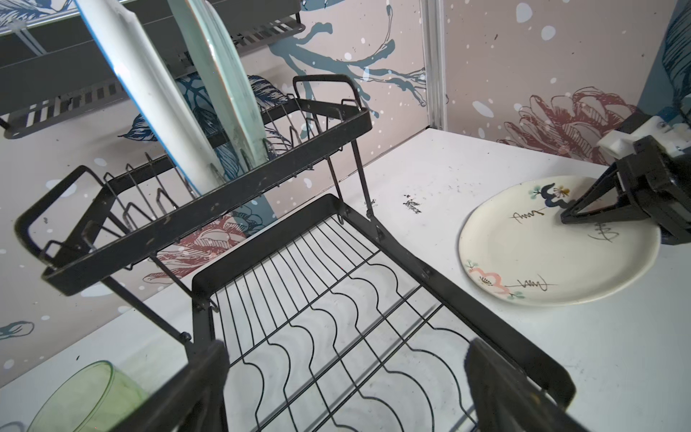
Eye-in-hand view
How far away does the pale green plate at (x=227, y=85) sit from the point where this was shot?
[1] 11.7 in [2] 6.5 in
2

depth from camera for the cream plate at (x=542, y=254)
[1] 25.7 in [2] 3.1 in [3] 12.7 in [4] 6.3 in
3

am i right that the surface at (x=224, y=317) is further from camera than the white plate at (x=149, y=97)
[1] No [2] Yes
2

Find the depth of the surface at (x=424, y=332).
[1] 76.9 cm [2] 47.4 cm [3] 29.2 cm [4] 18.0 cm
3

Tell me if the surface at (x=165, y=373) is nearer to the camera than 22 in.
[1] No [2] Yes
2

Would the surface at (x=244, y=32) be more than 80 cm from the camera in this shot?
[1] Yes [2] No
2

